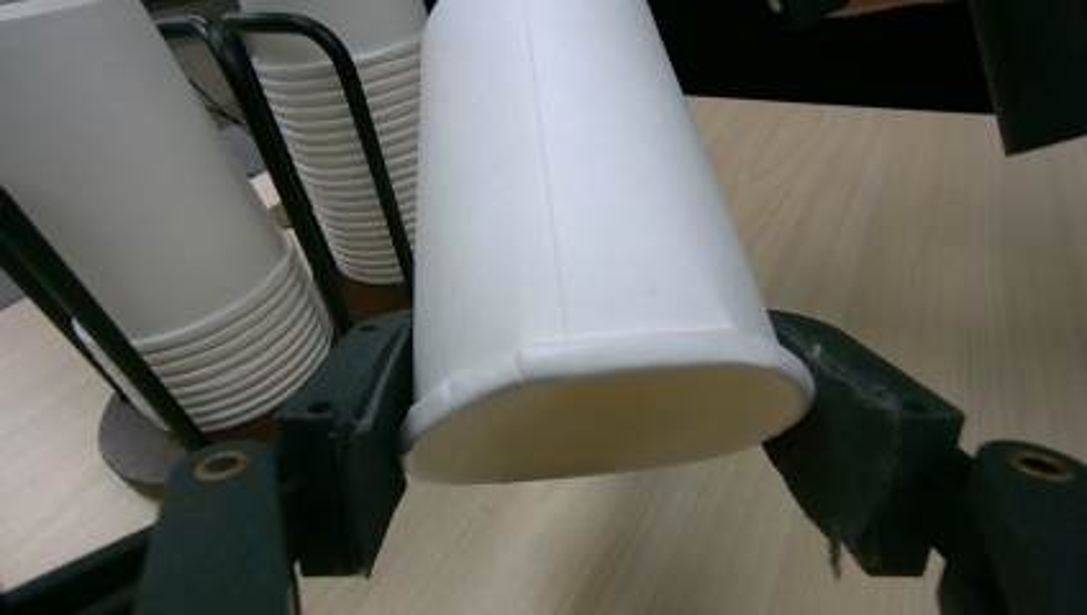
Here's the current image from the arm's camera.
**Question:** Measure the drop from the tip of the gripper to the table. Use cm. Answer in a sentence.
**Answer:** I'd estimate 7.9 cm.

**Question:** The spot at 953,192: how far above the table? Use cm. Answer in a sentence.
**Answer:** Its height is 0.0 cm.

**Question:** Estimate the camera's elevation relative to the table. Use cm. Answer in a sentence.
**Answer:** It's 15.6 cm up.

